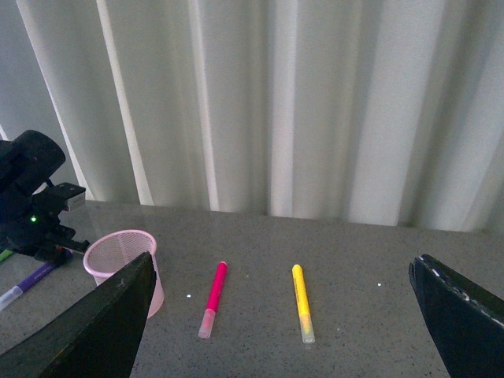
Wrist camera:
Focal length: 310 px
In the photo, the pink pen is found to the left of the gripper.
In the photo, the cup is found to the left of the gripper.
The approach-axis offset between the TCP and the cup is 27.0 centimetres.
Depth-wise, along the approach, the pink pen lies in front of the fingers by 23.2 centimetres.
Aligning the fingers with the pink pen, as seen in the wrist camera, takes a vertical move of 29.4 centimetres down.
